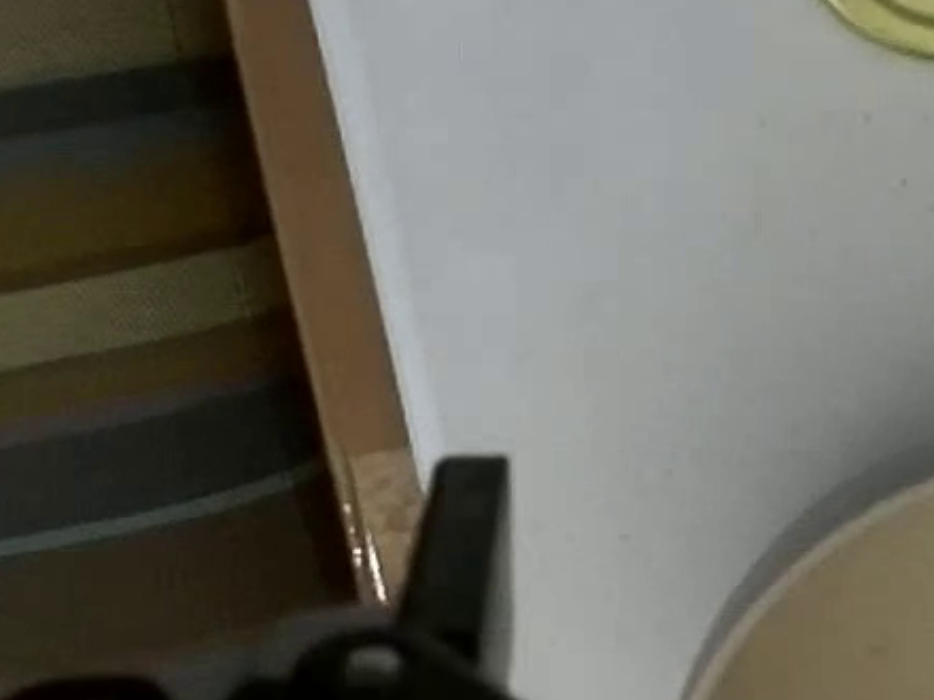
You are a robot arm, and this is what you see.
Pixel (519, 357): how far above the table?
Its height is 0.0cm.

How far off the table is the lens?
It's 31.7cm up.

